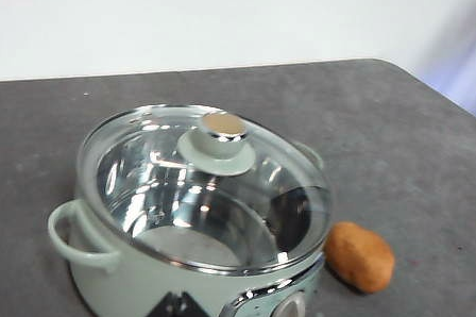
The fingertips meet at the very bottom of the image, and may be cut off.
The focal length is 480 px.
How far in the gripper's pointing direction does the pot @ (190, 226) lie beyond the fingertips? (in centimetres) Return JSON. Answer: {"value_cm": 42.0}
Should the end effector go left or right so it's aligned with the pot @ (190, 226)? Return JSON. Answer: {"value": "right"}
